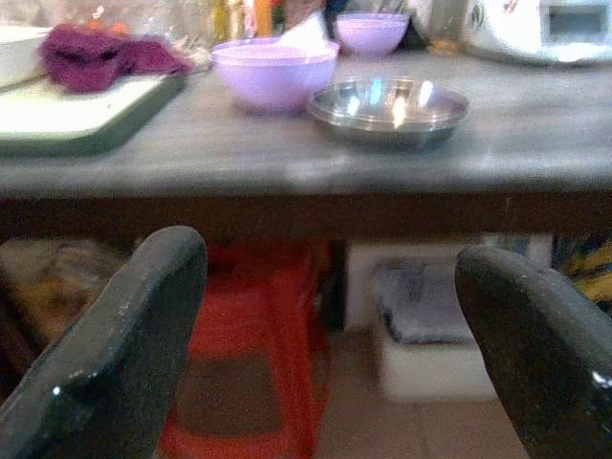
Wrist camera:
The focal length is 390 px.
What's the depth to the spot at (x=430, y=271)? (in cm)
~91.5cm

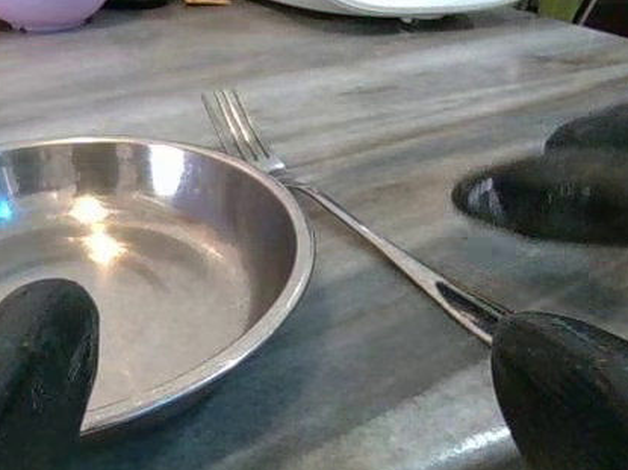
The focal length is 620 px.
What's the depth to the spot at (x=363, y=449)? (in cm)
~15.9cm

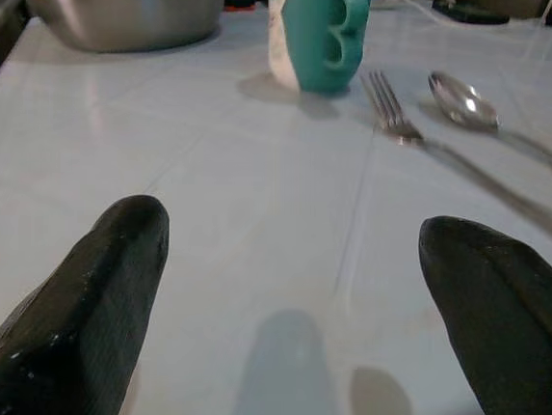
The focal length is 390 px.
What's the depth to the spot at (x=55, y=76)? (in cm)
~35.4cm

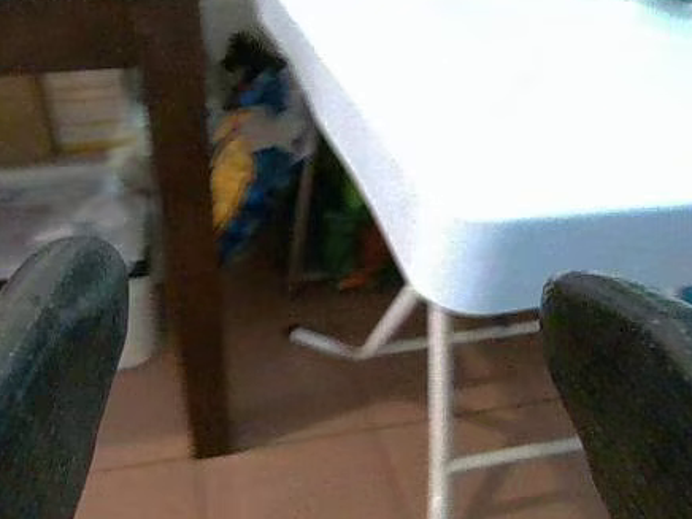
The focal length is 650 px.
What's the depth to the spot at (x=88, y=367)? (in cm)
~8.0cm

